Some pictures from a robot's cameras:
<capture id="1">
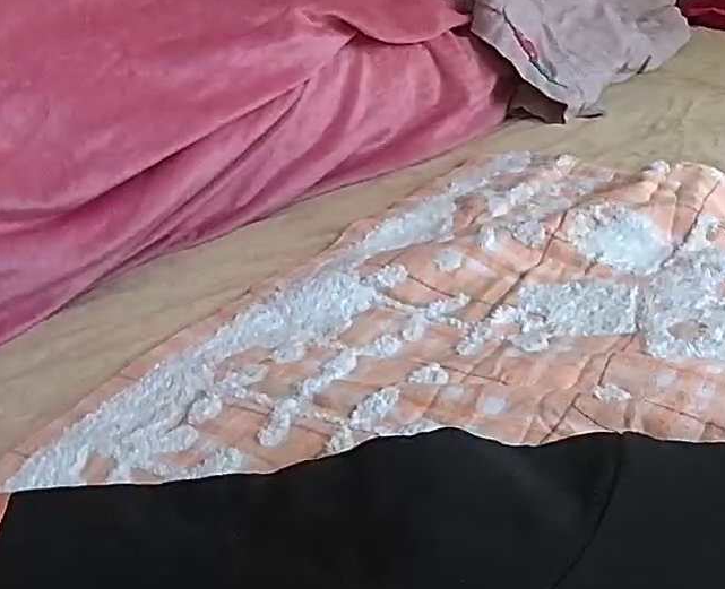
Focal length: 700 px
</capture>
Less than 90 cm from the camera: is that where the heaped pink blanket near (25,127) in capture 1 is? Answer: Yep.
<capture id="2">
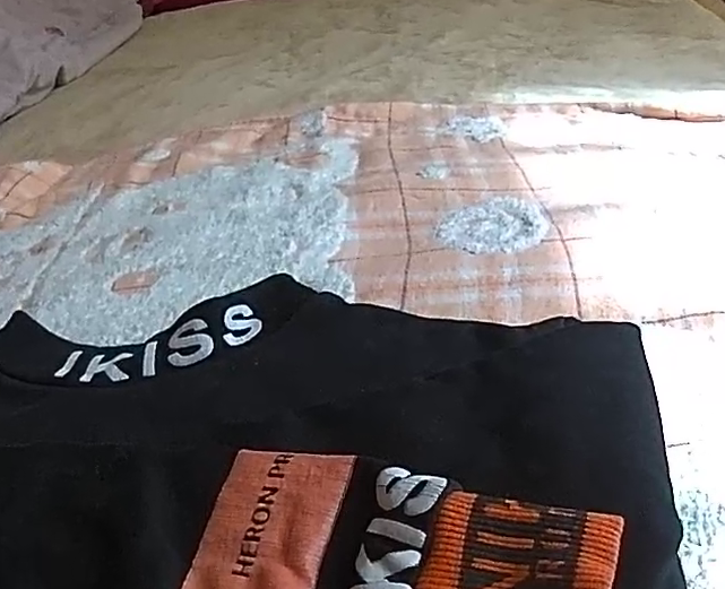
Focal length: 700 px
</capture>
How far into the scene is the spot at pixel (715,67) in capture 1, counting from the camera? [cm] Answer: 93.0 cm.
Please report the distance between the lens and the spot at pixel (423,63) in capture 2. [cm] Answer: 70.0 cm.
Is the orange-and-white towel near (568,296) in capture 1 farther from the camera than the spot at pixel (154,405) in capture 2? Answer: Yep.
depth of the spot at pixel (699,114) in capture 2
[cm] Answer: 52.9 cm.
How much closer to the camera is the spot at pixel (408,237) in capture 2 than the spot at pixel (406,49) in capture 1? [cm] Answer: 26.6 cm.
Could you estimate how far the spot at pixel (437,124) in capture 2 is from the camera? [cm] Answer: 53.2 cm.
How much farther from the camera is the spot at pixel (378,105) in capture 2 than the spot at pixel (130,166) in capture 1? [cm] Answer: 9.4 cm.
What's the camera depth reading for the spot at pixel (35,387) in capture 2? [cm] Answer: 27.7 cm.
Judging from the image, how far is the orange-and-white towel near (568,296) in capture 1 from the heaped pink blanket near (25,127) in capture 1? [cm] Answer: 37.4 cm.
